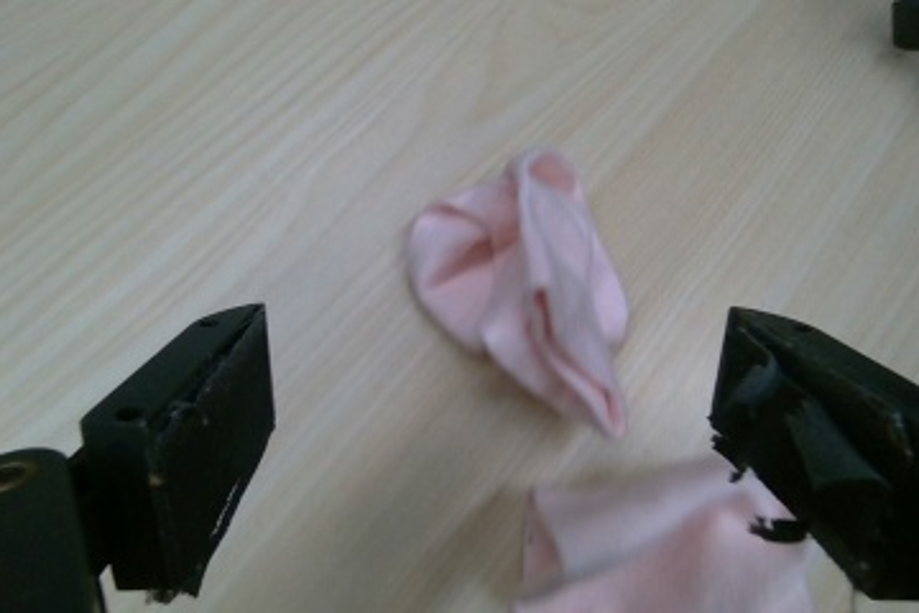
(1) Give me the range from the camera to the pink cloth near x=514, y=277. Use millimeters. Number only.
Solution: 183
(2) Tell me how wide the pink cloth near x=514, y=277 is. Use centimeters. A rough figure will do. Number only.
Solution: 6
